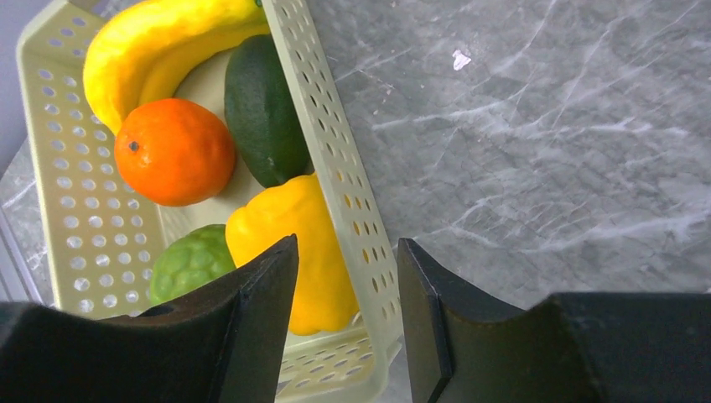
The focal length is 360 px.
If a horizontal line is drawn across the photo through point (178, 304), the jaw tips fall above it.
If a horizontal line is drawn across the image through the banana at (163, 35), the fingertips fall below it.
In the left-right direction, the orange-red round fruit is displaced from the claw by 11.3 centimetres to the left.
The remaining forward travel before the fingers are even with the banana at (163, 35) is 15.6 centimetres.
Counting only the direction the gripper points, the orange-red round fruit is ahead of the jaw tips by 8.9 centimetres.
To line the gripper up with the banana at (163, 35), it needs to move 12.7 centimetres to the left.
